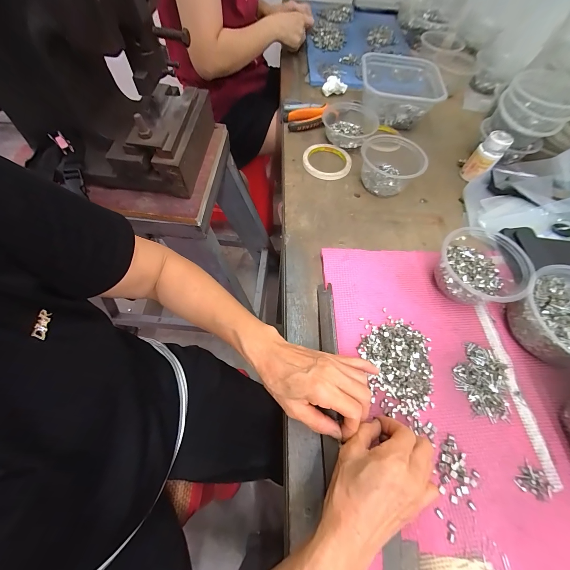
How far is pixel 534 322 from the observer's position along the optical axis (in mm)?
323

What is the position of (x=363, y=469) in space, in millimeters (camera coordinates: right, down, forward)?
(70, 164, 226)

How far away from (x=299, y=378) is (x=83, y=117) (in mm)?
560

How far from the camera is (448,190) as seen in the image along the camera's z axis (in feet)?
1.664

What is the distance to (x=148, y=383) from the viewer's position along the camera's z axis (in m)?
0.341

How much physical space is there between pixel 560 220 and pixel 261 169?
3.202 feet

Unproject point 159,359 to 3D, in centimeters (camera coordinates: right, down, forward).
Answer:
(-20.4, 12.0, 41.3)

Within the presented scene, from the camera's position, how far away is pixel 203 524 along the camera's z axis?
0.782 metres

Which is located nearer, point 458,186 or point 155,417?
point 155,417

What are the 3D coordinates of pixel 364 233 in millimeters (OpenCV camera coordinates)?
(139, -90, 441)

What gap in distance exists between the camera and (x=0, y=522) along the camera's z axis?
164 mm

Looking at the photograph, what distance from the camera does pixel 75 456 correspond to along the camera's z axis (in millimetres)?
221

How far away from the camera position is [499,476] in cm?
28.1

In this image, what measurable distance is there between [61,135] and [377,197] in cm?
57.2

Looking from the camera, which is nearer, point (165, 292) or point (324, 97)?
point (165, 292)

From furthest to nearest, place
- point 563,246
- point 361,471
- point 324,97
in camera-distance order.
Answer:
point 324,97
point 563,246
point 361,471

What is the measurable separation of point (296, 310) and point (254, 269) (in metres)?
0.863

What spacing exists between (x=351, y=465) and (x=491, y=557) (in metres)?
0.173

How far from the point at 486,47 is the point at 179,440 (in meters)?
1.139

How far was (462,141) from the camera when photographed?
22.80 inches

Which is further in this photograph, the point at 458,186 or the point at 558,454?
the point at 458,186

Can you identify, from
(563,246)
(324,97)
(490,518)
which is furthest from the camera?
(324,97)

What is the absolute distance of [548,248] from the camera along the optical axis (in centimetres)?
43.3
